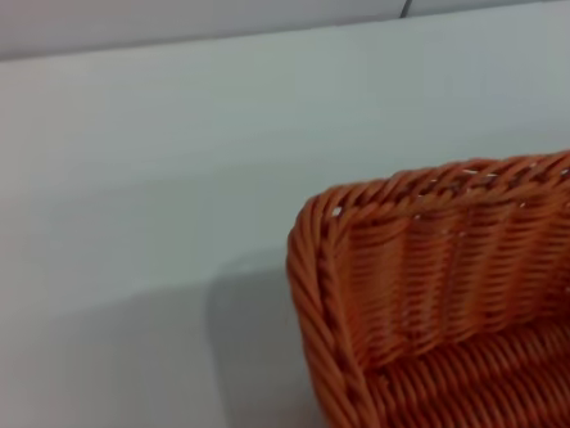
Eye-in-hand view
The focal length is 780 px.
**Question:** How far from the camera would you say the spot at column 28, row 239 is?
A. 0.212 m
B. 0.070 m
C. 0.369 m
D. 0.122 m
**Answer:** C

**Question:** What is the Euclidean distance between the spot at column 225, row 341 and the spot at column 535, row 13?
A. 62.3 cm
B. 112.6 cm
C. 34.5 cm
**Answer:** C

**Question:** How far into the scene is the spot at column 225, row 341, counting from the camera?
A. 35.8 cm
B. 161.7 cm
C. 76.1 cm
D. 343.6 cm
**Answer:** A

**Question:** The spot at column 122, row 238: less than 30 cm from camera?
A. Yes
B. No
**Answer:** B

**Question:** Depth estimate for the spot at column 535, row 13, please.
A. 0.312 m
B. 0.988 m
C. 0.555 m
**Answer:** C

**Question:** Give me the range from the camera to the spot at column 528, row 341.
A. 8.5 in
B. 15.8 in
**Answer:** B

